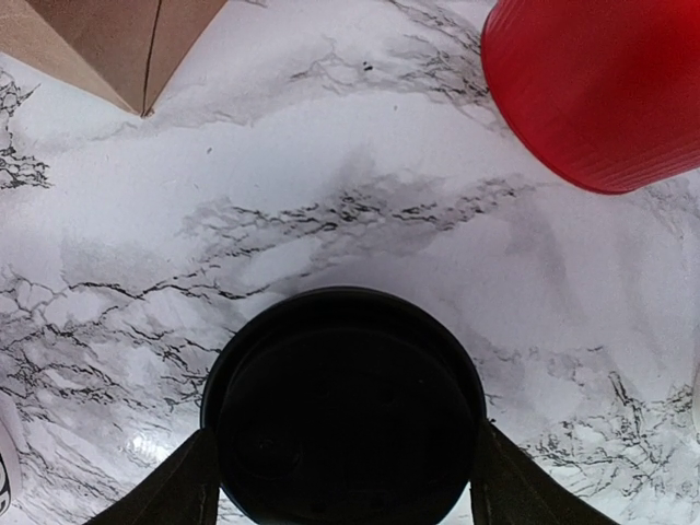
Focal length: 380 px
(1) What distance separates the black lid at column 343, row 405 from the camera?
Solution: about 3 inches
